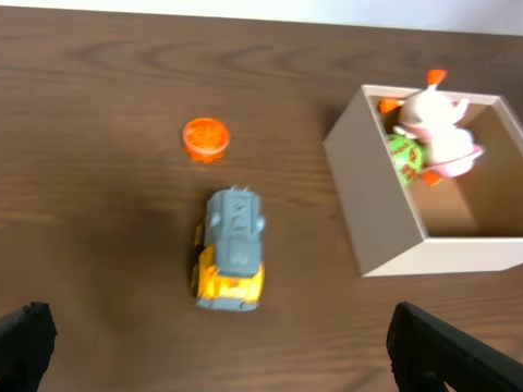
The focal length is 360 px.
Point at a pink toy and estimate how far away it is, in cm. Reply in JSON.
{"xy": [432, 114], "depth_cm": 36.9}
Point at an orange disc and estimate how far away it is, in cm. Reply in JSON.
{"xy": [206, 134], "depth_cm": 41.7}
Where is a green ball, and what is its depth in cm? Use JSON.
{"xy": [404, 150], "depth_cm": 39.5}
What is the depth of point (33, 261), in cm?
33.3
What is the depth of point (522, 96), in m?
0.607
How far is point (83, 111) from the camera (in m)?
0.431
